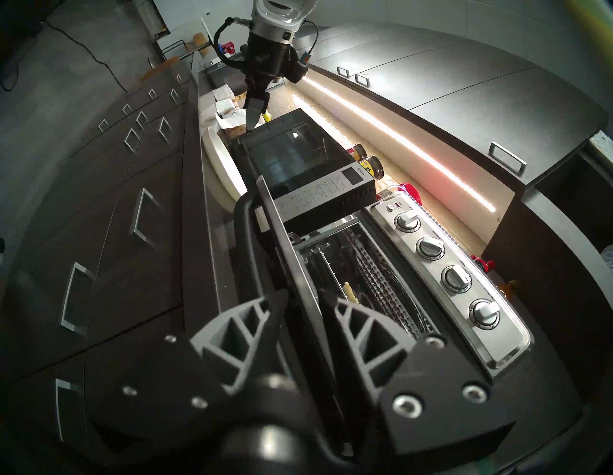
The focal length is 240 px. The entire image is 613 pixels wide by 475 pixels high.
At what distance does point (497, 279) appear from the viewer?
0.66 m

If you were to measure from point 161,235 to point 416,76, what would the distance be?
1114 mm

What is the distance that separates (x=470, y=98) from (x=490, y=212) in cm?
41.9

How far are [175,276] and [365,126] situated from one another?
1.17 meters

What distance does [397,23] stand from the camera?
7.363ft

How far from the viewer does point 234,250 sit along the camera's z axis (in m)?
0.30

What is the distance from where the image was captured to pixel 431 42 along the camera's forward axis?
3.696 feet

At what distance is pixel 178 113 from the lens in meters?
0.62

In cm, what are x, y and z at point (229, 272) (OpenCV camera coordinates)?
(-8.5, 4.6, 26.2)

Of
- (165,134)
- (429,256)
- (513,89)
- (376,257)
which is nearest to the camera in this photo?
(429,256)

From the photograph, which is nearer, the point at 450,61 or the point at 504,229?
the point at 504,229

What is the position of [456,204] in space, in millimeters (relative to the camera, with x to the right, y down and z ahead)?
(549, -98, 788)

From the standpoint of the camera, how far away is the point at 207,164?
396 millimetres

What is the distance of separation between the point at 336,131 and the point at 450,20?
5.789 ft

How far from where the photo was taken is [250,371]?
0.211 feet

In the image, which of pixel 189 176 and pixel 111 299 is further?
pixel 189 176

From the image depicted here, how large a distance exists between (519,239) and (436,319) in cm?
42.5

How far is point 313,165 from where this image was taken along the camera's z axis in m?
0.62

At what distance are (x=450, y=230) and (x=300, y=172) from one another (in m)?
0.59

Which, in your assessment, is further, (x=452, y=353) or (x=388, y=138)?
(x=388, y=138)

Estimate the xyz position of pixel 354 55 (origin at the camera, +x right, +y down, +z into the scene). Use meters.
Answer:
(0.294, -1.014, 1.227)

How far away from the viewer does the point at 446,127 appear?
0.65 metres

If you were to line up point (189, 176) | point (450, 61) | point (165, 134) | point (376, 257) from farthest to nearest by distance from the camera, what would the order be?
point (450, 61) → point (165, 134) → point (376, 257) → point (189, 176)
